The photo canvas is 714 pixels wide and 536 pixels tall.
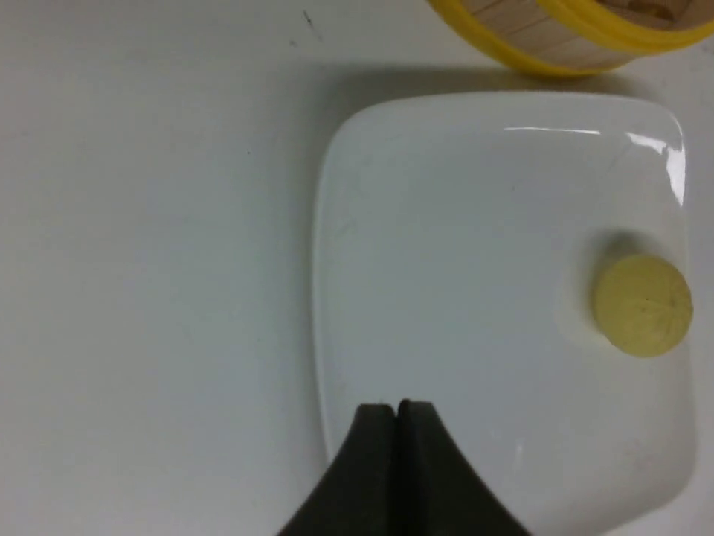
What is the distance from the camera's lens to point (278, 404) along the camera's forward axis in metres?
0.29

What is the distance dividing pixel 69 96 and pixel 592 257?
27.4cm

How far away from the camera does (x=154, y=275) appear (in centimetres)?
26.3

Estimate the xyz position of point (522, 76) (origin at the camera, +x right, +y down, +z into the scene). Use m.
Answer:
(0.085, -0.099, 0.348)

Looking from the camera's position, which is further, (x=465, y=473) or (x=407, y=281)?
(x=407, y=281)

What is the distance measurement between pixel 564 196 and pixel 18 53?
26.5 cm

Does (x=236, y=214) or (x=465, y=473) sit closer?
(x=465, y=473)

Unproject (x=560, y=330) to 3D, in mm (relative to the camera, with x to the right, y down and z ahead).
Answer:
(111, 34, 366)

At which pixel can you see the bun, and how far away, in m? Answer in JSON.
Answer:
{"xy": [641, 304], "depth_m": 0.350}

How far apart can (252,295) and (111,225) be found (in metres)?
0.06

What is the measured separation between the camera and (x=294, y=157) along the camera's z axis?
11.38 inches

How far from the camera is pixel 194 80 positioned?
0.27 meters

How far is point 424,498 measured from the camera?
0.08 meters

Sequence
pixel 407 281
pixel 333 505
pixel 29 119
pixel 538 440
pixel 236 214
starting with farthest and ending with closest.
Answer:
pixel 538 440
pixel 407 281
pixel 236 214
pixel 29 119
pixel 333 505

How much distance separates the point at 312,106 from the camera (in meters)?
0.29

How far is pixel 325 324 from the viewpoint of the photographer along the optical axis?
0.30 meters

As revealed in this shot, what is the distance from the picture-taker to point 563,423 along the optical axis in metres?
0.37

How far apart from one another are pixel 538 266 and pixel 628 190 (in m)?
0.08
